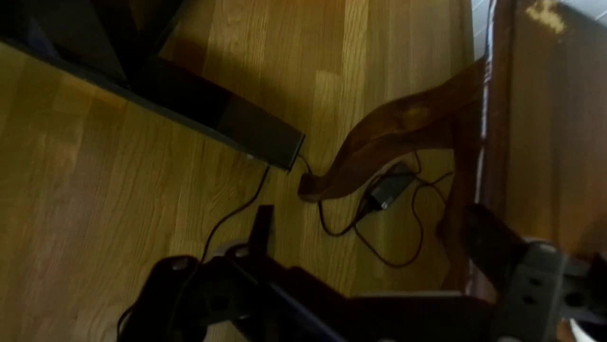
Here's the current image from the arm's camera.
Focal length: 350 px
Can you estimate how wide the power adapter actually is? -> 5.2 centimetres
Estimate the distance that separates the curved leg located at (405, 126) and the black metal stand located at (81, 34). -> 38.5 centimetres
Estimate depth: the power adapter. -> 70.9 centimetres
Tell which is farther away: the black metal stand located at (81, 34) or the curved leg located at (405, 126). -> the black metal stand
